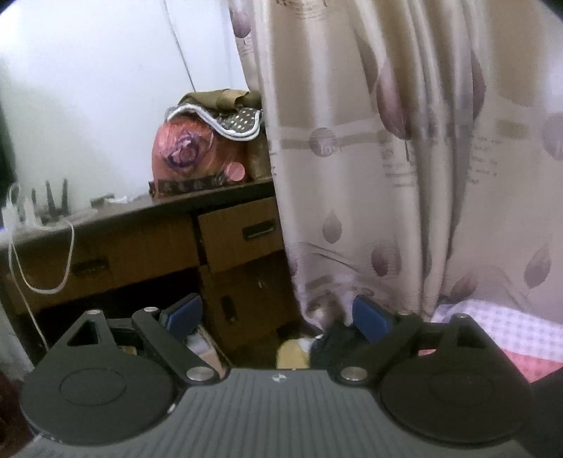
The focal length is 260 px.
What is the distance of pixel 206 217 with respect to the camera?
57.7cm

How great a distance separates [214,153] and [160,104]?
622 millimetres

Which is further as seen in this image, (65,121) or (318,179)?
(65,121)

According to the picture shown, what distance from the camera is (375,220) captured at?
21.86 inches

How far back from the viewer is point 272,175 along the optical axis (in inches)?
24.87

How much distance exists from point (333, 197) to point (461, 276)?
0.358 metres

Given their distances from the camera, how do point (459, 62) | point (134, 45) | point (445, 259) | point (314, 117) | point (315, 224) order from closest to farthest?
point (459, 62)
point (445, 259)
point (314, 117)
point (315, 224)
point (134, 45)

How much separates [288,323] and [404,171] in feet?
1.844

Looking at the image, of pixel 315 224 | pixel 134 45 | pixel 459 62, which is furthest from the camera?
pixel 134 45

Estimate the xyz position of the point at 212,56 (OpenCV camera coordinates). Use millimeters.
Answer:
(-320, -890, 1072)

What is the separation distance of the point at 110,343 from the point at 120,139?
1138 mm

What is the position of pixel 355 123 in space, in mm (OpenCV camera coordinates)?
(164, -224, 484)

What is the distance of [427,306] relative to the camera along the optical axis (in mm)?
426

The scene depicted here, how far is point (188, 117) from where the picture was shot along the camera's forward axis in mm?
632

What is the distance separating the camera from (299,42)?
1.638 ft

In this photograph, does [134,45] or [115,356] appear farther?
[134,45]

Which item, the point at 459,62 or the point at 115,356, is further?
the point at 459,62

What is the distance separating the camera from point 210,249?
59.1 centimetres

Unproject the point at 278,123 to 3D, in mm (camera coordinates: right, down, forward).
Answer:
(7, -260, 587)

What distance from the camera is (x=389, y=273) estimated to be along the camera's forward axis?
1.895ft

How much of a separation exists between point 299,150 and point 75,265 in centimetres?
60.9

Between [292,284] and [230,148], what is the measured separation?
409 millimetres

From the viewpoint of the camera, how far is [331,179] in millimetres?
617
